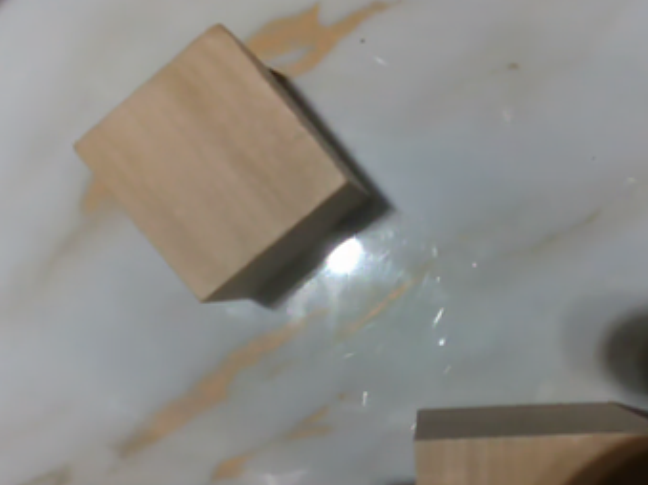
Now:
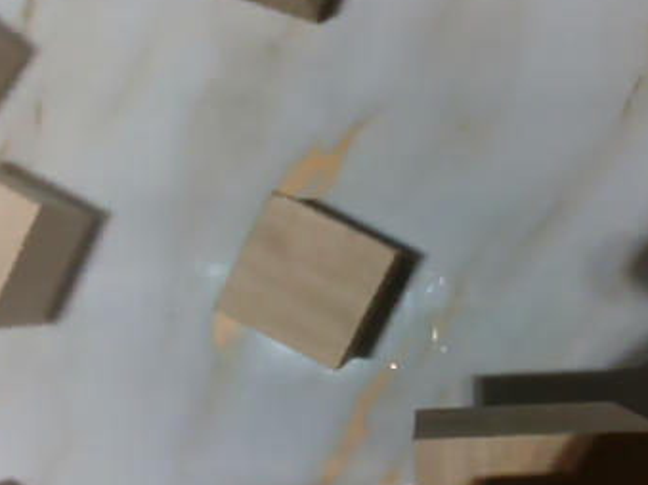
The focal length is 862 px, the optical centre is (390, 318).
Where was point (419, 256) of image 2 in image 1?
[386, 207]
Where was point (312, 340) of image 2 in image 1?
[187, 249]
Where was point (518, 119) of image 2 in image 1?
[586, 87]
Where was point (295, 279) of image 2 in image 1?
[198, 158]
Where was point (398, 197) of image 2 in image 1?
[392, 120]
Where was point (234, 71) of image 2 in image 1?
out of view
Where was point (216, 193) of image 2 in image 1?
[166, 15]
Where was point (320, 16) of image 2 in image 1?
out of view
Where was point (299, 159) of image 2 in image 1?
[288, 17]
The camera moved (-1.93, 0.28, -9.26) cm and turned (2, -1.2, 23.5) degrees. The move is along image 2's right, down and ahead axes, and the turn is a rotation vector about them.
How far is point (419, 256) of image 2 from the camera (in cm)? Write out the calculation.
In image 1: (386, 207)
Lens distortion: small
Without the rotation = (386, 207) rotated by (-2, 1.2, -23.5) degrees = (366, 244)
Disparity in x = 366 - 419 = -53 px
Pixels from centre = 366 - 390 = -24 px
Depth = (focal length * move right - pixels from centre * move ahead) / disparity = (862 * (-1.93) - (-24) * (-9.26)) / (-53) = (-1663.66 - 222.24) / (-53) = -1885.9 / (-53) = 35.6 cm
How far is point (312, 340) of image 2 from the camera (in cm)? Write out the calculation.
In image 1: (187, 249)
Lens distortion: small
Without the rotation = (187, 249) rotated by (-2, 1.2, -23.5) degrees = (201, 361)
Disparity in x = 201 - 312 = -111 px
Pixels from centre = 201 - 390 = -189 px
Depth = (focal length * move right - pixels from centre * move ahead) / disparity = (862 * (-1.93) - (-189) * (-9.26)) / (-111) = (-1663.66 - 1750.14) / (-111) = -3413.8 / (-111) = 30.8 cm
